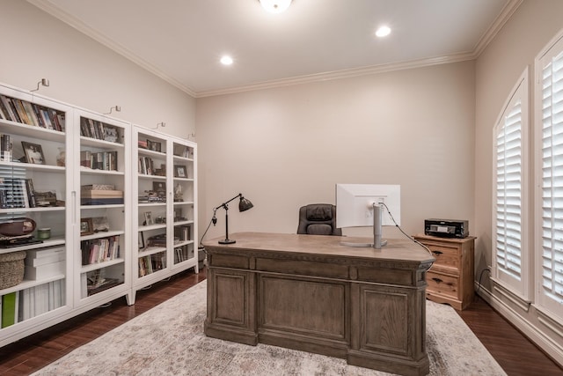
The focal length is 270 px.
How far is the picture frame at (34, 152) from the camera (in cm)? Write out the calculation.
Edge pixels: (22, 157), (44, 157)
Actual size ~ 18.7 cm
Apparent size = 44 - 22 = 22 px
Depth = focal length * actual size / apparent size = 270 * 18.7 / 22 = 229.5 cm
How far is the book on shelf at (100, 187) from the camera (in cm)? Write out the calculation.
Edge pixels: (80, 187), (115, 187)
Actual size ~ 35.0 cm
Apparent size = 115 - 80 = 35 px
Depth = focal length * actual size / apparent size = 270 * 35.0 / 35 = 270.0 cm
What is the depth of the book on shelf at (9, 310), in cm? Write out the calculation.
Edge pixels: (9, 293), (9, 326)
Actual size ~ 24.9 cm
Apparent size = 326 - 293 = 33 px
Depth = focal length * actual size / apparent size = 270 * 24.9 / 33 = 203.7 cm
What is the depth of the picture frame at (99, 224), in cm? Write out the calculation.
Edge pixels: (92, 224), (109, 224)
Actual size ~ 17.5 cm
Apparent size = 109 - 92 = 17 px
Depth = focal length * actual size / apparent size = 270 * 17.5 / 17 = 277.9 cm
